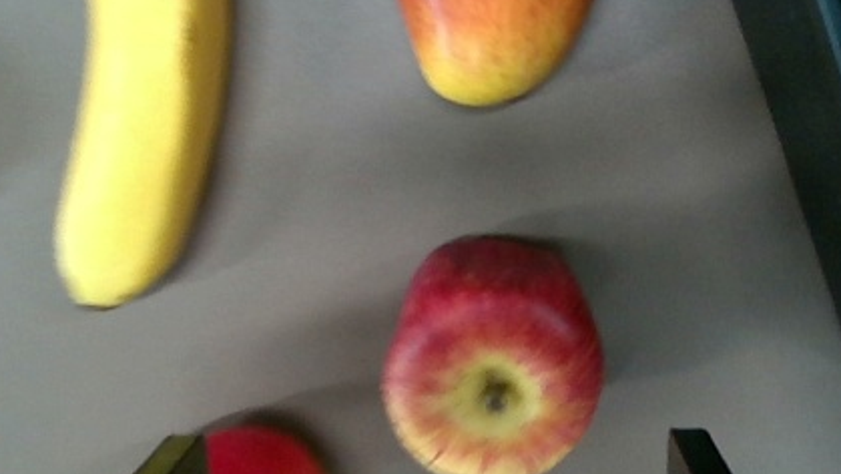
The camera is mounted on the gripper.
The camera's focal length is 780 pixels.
(1) Lining up with the apple at <494, 356> — what's the left/right and up/down move for the gripper? Answer in cm. Write none for anything that's not in the picture.
Solution: I'd say 1.1 centimeters right and 0.0 centimeters up.
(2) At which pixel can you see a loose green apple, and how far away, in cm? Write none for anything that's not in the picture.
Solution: none
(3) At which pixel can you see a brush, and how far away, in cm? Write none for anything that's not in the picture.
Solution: none
